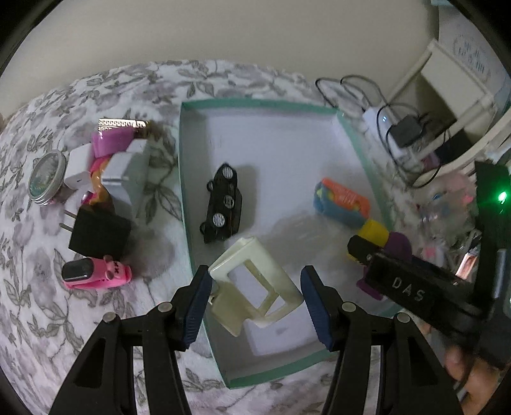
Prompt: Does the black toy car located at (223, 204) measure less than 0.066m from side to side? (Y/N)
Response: Y

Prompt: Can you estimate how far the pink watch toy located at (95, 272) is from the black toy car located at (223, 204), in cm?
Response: 11.6cm

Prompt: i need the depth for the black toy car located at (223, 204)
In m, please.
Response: 0.156m

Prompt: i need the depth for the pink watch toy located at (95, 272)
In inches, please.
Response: 4.1in

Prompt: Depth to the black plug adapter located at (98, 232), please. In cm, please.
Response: 11.7cm

